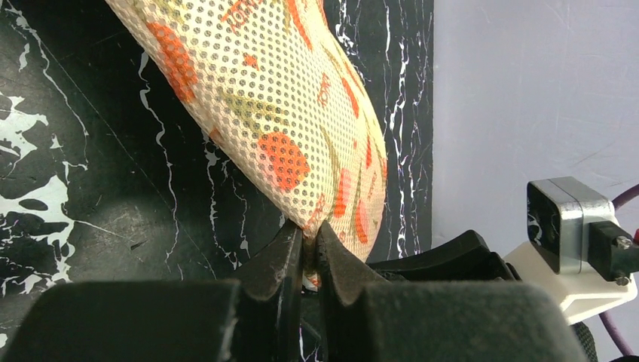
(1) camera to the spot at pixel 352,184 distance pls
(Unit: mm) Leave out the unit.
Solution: 172
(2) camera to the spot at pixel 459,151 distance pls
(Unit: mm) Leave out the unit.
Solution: 529
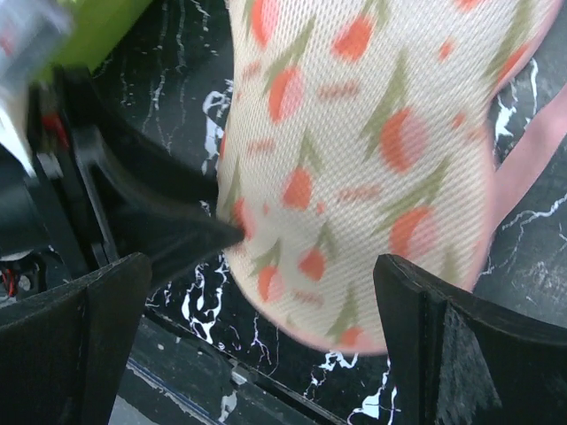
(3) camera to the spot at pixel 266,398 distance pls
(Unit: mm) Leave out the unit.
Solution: 328
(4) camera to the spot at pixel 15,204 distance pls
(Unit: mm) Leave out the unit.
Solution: 179
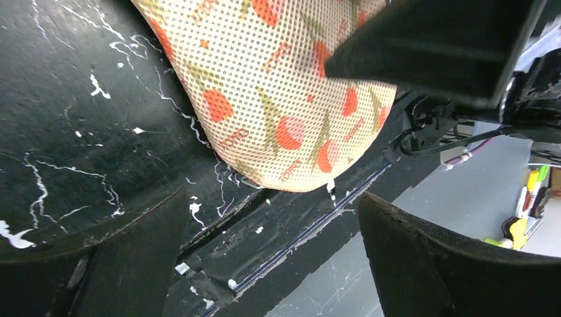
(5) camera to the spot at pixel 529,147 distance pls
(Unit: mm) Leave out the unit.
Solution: 555
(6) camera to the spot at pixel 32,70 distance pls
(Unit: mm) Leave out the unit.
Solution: 158
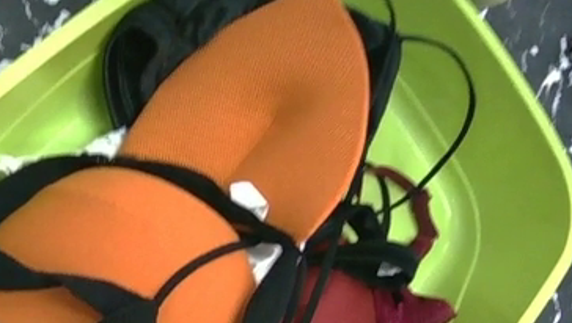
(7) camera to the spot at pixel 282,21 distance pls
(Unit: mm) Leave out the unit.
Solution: 365
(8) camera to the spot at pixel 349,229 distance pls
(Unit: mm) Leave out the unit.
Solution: 424
